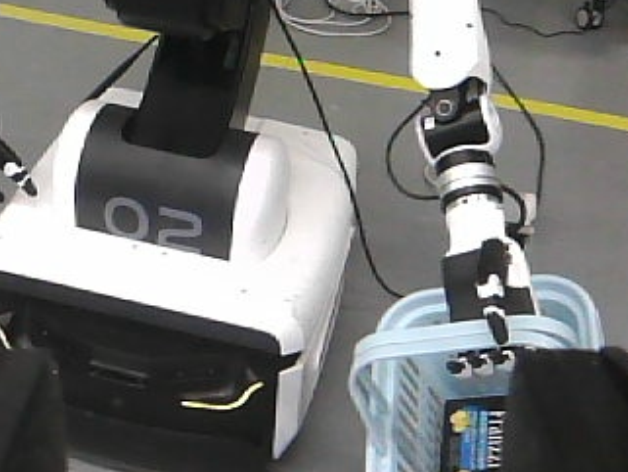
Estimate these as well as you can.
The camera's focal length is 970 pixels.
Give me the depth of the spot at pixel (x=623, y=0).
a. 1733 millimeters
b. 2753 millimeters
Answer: b. 2753 millimeters
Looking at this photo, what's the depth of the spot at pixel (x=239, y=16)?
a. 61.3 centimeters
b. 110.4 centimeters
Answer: b. 110.4 centimeters
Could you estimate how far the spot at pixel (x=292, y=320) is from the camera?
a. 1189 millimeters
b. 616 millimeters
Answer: a. 1189 millimeters
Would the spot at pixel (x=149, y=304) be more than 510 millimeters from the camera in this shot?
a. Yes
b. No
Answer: a. Yes
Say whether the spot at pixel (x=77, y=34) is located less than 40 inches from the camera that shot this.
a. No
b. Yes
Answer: a. No
